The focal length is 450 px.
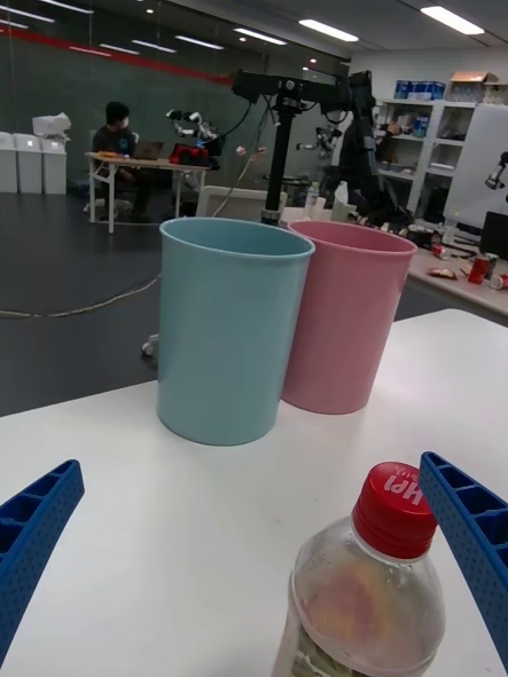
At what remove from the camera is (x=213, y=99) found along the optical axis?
714.9 centimetres

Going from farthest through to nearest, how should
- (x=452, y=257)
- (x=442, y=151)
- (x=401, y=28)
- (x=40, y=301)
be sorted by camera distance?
1. (x=442, y=151)
2. (x=401, y=28)
3. (x=40, y=301)
4. (x=452, y=257)

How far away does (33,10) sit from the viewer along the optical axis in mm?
5571

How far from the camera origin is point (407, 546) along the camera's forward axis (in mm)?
167

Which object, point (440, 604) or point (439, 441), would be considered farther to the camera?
point (439, 441)

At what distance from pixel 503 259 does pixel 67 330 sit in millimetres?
2472

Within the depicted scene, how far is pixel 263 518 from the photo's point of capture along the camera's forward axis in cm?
41.7

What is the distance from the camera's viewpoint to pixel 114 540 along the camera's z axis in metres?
0.373

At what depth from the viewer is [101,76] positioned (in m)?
6.176

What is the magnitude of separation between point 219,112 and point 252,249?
7.629 m

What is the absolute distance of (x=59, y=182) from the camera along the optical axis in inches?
234.23

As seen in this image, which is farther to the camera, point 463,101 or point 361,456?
point 463,101

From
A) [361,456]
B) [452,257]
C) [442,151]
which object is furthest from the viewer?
[442,151]

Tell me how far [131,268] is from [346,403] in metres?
3.576

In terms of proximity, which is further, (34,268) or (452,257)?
(34,268)

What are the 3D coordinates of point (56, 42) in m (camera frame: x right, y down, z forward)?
(-2.547, -3.820, 5.790)

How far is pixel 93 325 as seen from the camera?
110.99 inches

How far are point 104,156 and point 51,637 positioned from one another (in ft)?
15.770

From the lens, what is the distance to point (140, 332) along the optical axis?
2797 mm

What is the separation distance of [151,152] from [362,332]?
16.201 feet

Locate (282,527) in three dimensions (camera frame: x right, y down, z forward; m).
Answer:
(0.026, 0.174, 0.410)

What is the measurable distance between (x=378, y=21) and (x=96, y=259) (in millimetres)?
5366

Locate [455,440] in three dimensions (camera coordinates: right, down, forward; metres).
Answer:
(0.261, 0.132, 0.578)
